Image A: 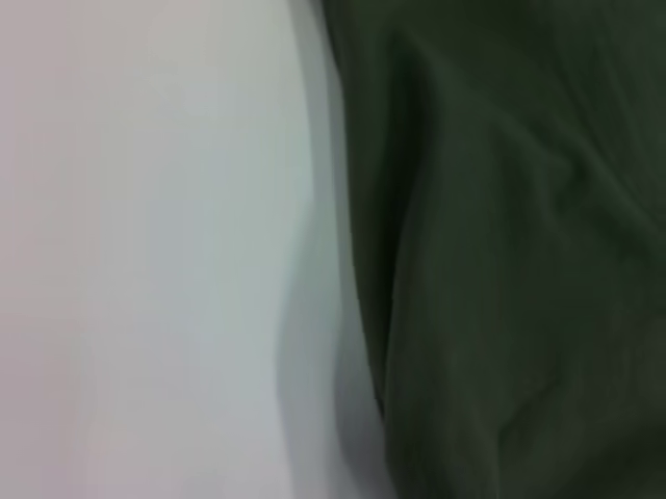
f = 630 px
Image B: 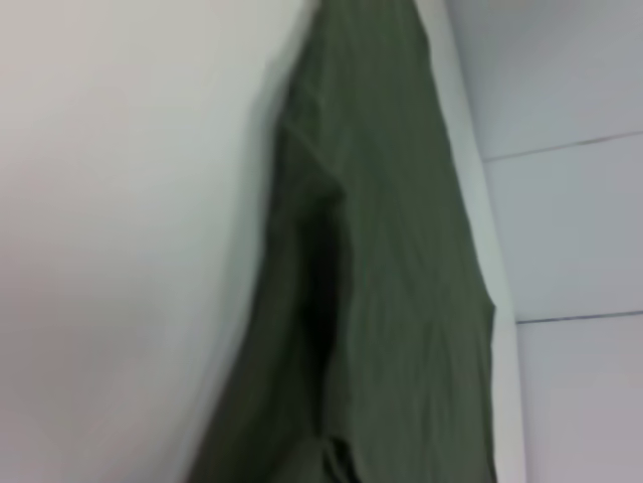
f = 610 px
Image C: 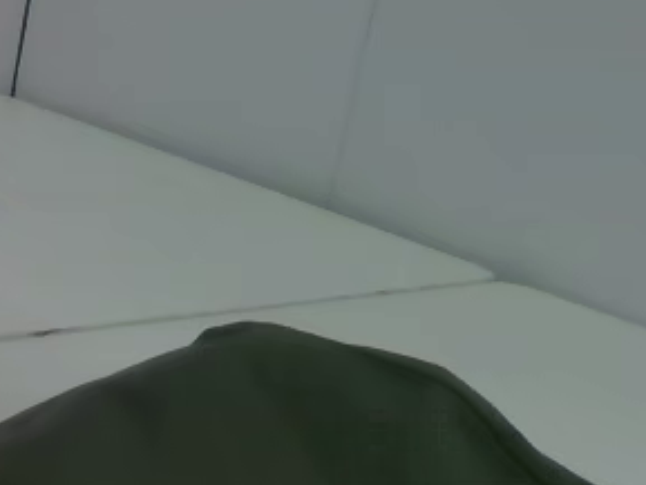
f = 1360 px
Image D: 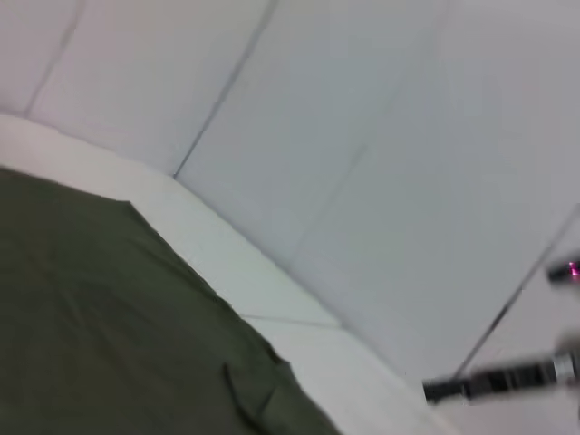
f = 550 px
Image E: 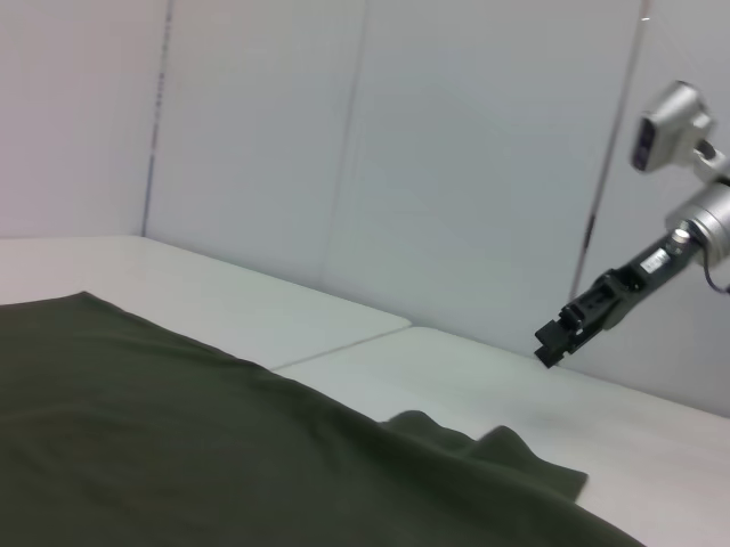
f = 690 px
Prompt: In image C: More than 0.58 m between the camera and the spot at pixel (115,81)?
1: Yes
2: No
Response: 1

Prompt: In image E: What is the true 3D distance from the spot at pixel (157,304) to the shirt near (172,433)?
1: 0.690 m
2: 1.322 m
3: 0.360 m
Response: 3

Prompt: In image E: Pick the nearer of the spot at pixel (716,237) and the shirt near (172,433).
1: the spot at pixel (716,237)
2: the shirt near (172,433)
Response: 2

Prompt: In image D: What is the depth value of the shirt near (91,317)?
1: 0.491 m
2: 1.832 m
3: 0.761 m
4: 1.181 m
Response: 1

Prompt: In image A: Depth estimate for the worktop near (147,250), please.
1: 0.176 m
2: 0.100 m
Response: 1

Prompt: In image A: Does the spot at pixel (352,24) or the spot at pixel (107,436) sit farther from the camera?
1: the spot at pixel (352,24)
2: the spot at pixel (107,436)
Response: 1

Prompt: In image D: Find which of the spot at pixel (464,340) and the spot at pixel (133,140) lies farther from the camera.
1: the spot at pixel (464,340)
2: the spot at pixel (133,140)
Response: 2

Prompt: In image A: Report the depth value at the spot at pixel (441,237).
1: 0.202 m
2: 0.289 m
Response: 1

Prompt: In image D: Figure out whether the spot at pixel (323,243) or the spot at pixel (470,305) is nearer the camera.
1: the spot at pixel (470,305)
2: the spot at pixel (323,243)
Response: 1

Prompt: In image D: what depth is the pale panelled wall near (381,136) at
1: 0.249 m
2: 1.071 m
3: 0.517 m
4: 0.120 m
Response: 2

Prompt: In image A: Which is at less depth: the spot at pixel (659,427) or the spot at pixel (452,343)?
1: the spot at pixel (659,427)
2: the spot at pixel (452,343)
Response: 2

